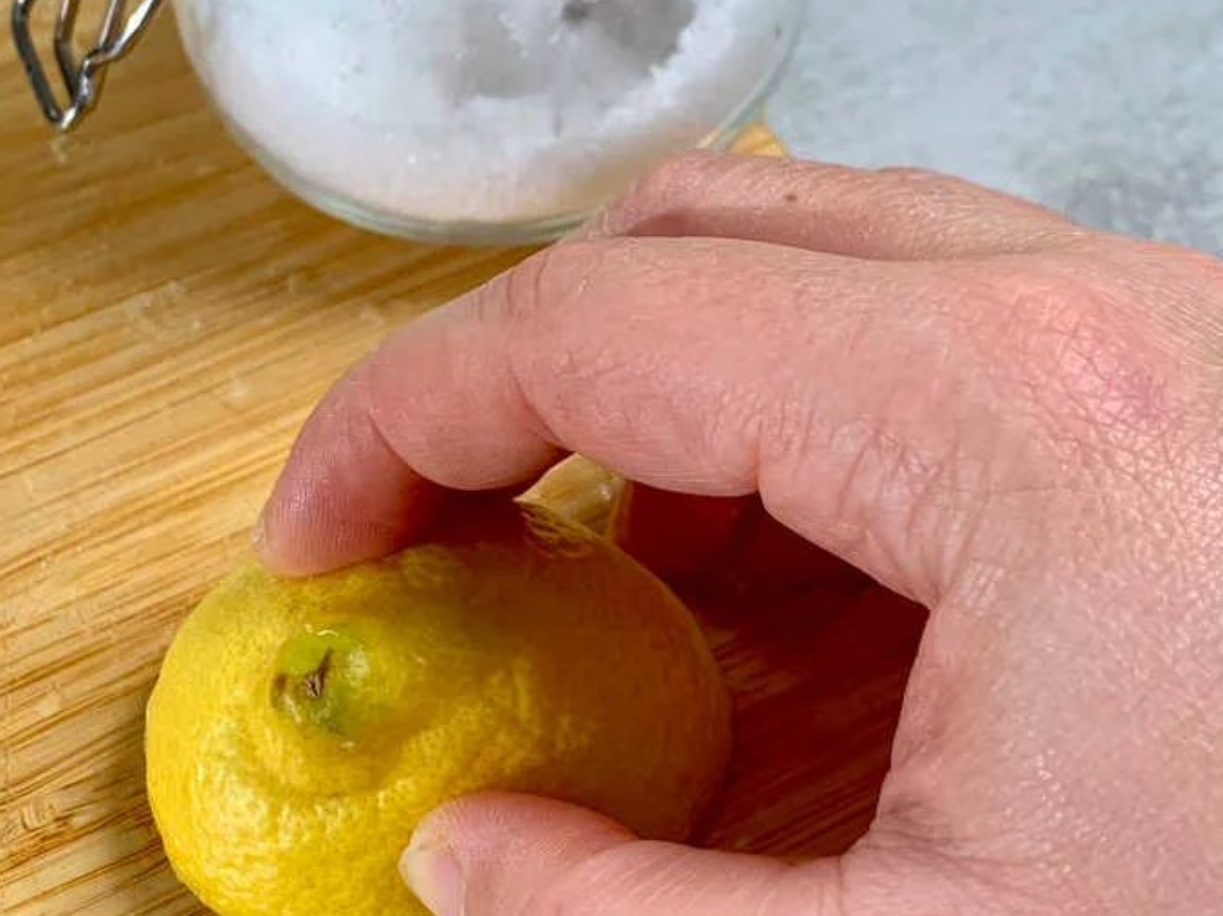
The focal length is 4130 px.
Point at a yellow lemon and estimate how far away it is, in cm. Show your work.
Pixel: (417, 720)
Endpoints: (152, 806), (700, 633)
Apparent size = √((700 - 152)² + (806 - 633)²) = 575 px
Real size ≈ 6.6 cm
Distance from the camera = focal length · real size / apparent size = 4130 · 6.6 / 575 = 47.4 cm
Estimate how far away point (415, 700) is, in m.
0.465
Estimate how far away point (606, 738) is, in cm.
47.2
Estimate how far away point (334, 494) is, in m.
0.476
